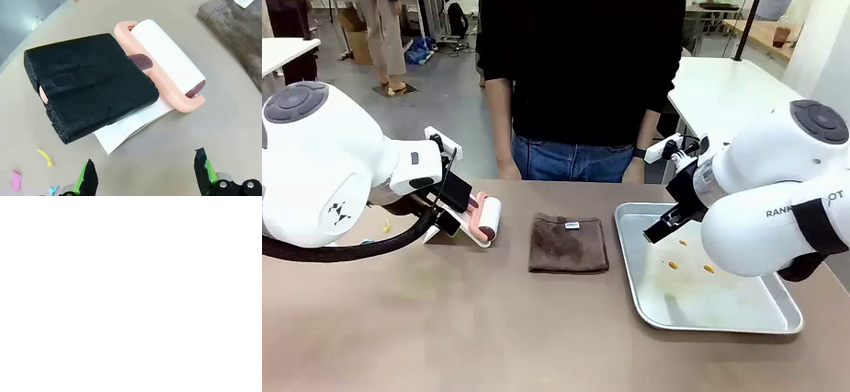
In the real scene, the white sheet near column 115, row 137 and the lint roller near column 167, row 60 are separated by 10.6 centimetres, point to point.
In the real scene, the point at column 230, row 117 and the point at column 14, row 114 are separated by 35.1 centimetres, point to point.
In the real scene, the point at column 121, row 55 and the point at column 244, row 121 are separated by 19.0 centimetres, point to point.
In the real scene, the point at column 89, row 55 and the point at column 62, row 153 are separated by 17.6 centimetres, point to point.
